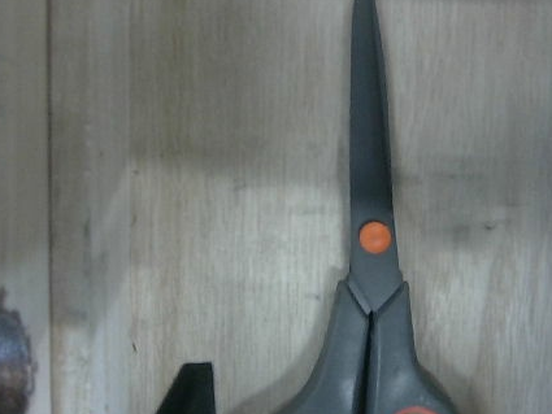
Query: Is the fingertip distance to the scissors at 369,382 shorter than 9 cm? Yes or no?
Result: yes
